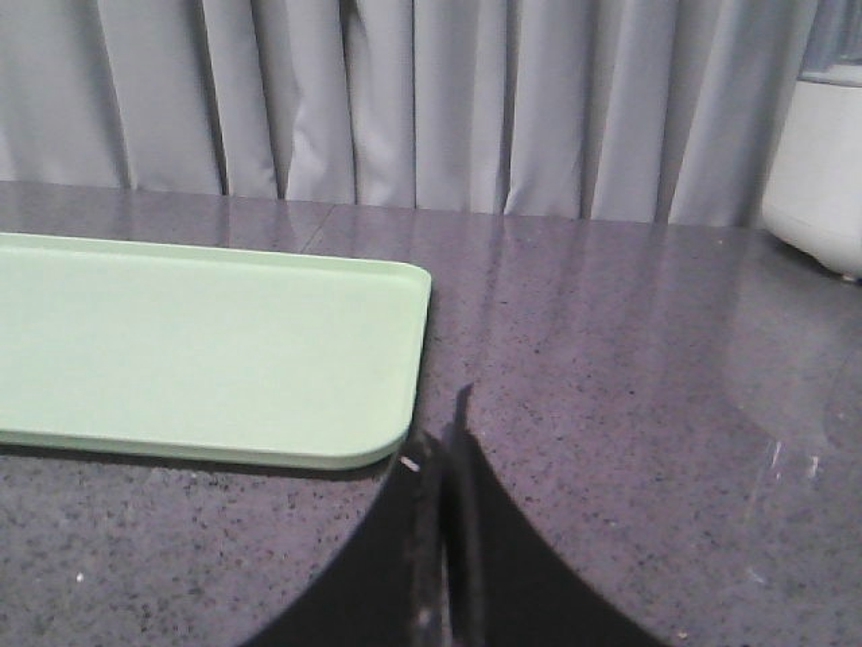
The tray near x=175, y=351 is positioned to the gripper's left.
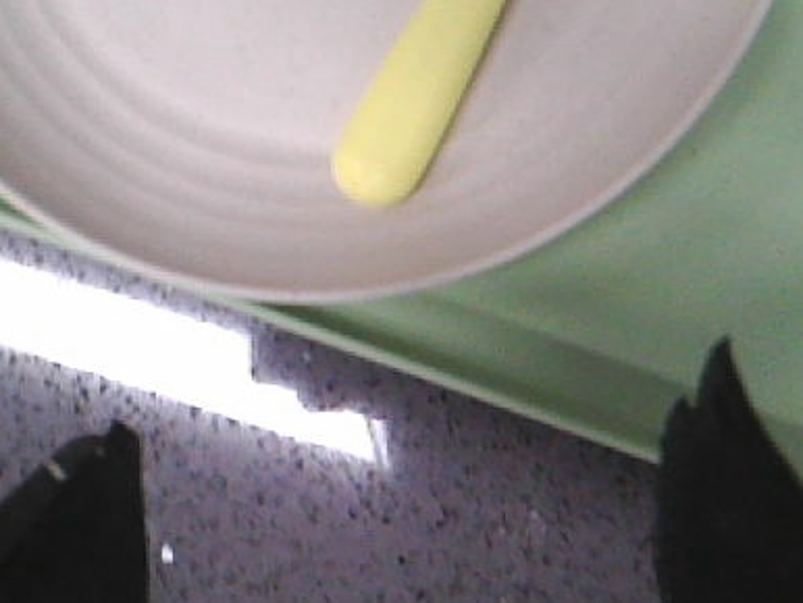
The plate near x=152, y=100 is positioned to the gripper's left.
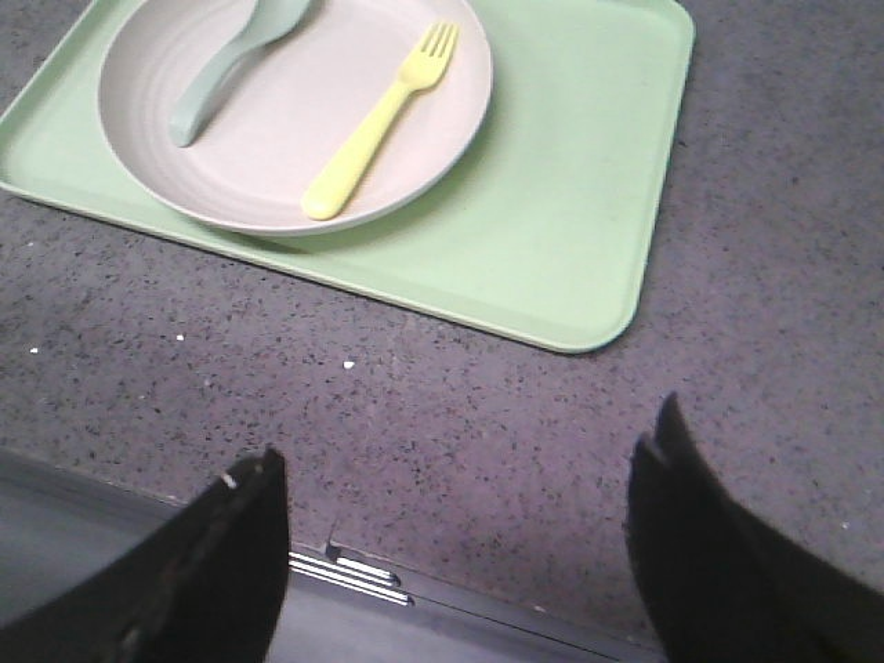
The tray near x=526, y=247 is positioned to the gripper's right.
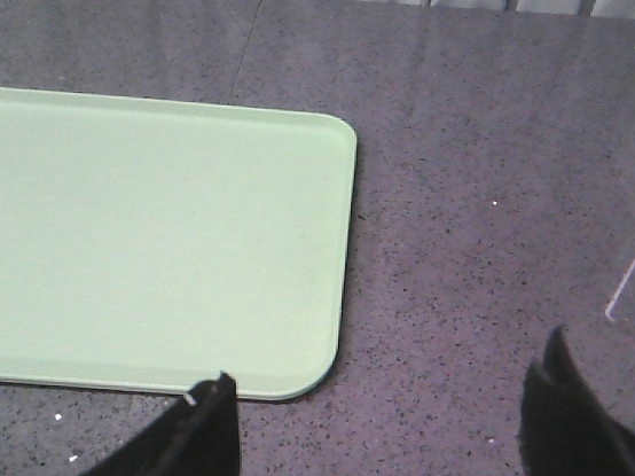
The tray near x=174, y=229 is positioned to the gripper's left.
